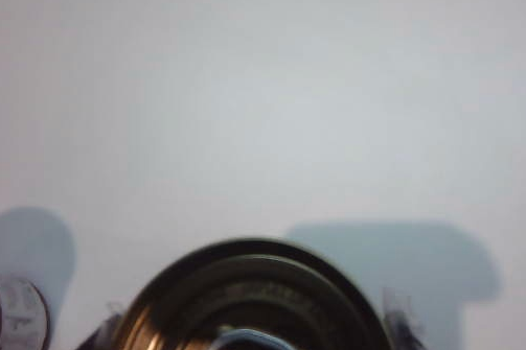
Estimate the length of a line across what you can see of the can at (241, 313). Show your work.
True span: about 4.8 cm
Endpoints: (126, 313), (374, 313)
Span in the image = 374 - 126 = 248 px
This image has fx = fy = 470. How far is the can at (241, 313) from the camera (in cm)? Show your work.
Depth = focal length * true span / span in the image = 470 * 4.8 / 248 = 9.1 cm
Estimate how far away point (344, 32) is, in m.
0.237
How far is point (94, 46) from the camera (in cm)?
25.4
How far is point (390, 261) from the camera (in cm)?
19.1
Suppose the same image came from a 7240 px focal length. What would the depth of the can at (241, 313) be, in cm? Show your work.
Depth = focal length * true span / span in the image = 7240 * 4.8 / 248 = 140.1 cm
